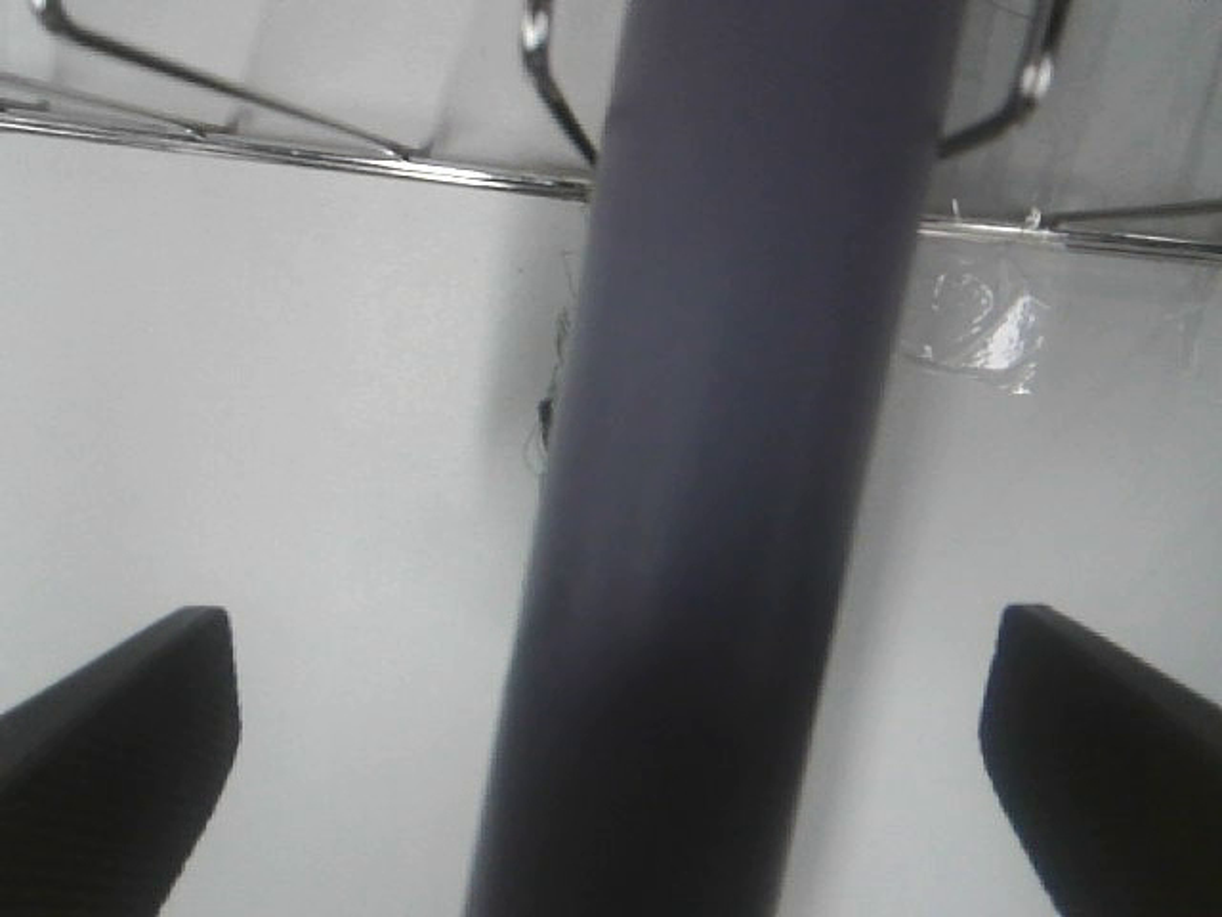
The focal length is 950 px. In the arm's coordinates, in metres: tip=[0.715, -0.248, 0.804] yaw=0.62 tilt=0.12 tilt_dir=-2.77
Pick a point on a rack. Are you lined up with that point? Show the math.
Rack: at (35, 106)
Going straight down, the gripper lands at: (648, 461)
Error right in the image ≈ -0.120 m
Error up in the image ≈ 0.065 m
Image right, in the arm's axes = (cos(yaw), sin(yaw)) = (cos(0.62), sin(0.62)) = (0.814, 0.581)
Image up, in the arm's axes = (-sin(yaw), cos(yaw)) = (-0.581, 0.814)
Move = error right · image right + error up · image up = -0.120 · (0.814, 0.581) + 0.065 · (-0.581, 0.814) = (-0.135, -0.017) m
New position = tip + move = (0.715, -0.248) + (-0.135, -0.017) = (0.580, -0.265) m
Length of the move = √((-0.135)² + (-0.017)²) = 0.136 m
Lined up (within 0.02 m)? 0.136 ≥ 0.02, so no
